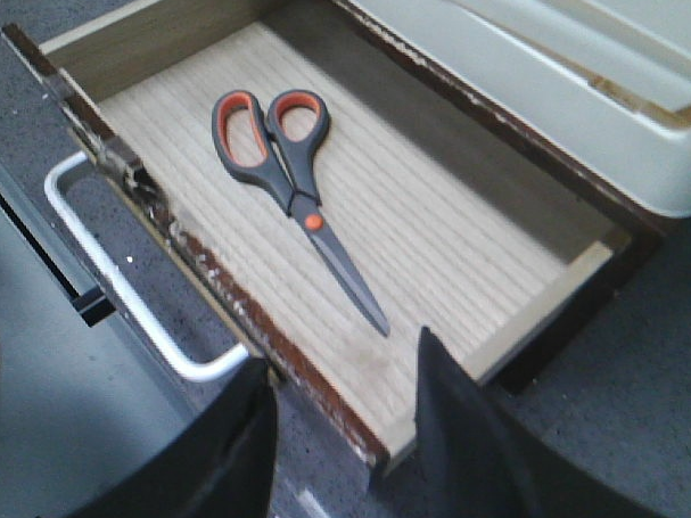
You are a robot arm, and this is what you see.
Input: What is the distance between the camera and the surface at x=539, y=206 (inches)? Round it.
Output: 14 in.
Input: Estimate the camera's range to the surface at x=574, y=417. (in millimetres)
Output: 400 mm.
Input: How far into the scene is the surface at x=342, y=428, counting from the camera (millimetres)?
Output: 206 mm.
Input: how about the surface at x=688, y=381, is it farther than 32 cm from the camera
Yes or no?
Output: Yes.
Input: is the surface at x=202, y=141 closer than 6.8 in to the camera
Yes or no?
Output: No.
